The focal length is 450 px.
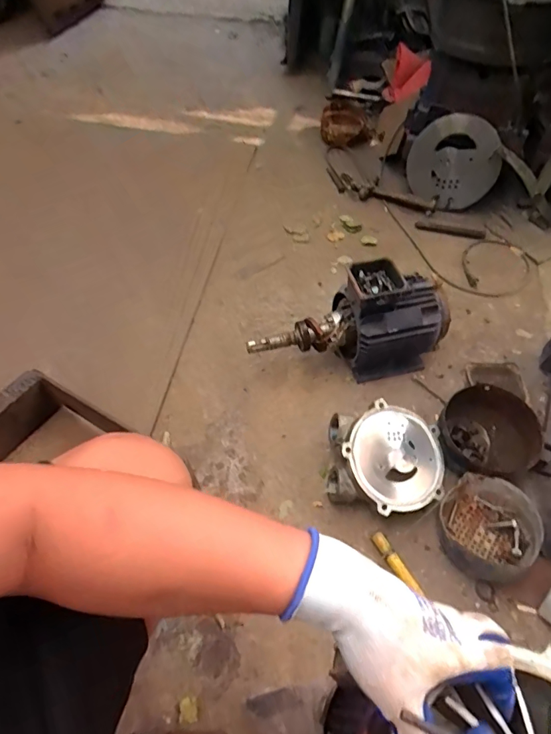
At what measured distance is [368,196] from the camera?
144.1cm

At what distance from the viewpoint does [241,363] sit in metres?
1.074

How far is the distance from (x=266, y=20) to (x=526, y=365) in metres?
1.839

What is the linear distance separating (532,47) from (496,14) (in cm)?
13.6

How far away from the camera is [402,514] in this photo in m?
0.863

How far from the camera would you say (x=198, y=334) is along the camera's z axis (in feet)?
3.657

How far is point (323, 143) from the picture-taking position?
5.103 feet

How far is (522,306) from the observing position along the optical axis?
120.7 cm

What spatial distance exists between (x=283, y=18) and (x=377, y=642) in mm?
2320

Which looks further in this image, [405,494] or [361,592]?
[405,494]

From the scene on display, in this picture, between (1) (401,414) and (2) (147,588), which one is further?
(1) (401,414)

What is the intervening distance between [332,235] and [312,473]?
0.745 meters

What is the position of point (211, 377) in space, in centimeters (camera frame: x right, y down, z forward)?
(-14.9, 2.4, 104.6)

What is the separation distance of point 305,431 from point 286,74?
1629mm

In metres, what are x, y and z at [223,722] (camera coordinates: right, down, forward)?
(-0.079, 0.542, 0.686)

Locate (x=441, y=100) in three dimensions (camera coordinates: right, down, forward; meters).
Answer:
(0.489, -0.787, 1.327)

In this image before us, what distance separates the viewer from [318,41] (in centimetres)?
179.0

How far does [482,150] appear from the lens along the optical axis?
1314 mm

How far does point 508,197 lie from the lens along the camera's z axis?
4.577 ft

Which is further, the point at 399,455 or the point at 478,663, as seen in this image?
the point at 399,455

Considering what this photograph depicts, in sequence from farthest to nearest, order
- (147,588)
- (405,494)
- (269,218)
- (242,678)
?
(269,218) → (405,494) → (242,678) → (147,588)

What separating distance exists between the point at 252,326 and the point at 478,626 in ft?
2.832

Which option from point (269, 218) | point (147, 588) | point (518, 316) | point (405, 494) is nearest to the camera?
point (147, 588)
